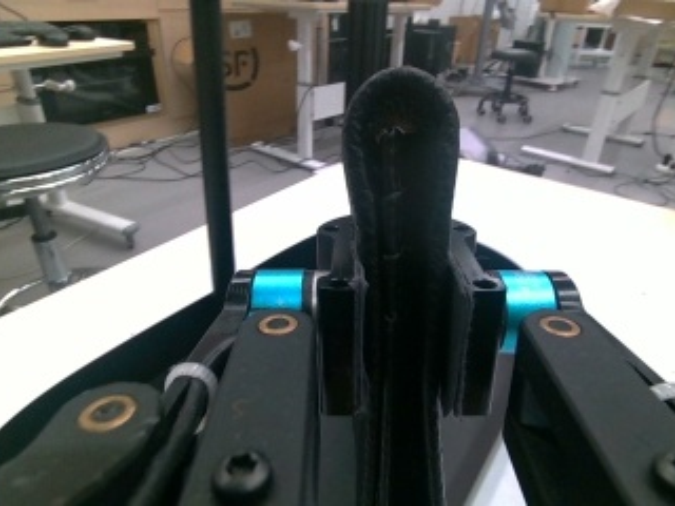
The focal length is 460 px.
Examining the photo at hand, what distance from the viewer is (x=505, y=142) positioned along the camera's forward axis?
8.949 ft

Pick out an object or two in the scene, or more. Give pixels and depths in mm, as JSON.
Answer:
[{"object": "wallet", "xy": [401, 211], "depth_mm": 82}]

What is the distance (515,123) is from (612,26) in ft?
3.553

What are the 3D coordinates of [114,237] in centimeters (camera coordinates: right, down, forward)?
(-76.9, -5.5, 160.0)

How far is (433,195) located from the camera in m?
0.081

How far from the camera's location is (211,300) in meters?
0.235

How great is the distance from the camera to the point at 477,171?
0.512 meters

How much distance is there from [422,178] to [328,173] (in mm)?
446

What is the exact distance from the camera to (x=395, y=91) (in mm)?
76

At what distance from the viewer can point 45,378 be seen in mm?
243

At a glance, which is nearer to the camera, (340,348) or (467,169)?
(340,348)

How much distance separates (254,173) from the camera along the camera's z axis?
2101 mm

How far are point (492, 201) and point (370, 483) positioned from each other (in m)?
0.385

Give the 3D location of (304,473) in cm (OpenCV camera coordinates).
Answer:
(-0.3, 2.3, 4.8)

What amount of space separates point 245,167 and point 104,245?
0.797 m

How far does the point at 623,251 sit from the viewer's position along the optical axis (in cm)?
35.8

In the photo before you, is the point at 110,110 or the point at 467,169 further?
the point at 110,110

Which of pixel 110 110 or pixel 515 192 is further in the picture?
pixel 110 110
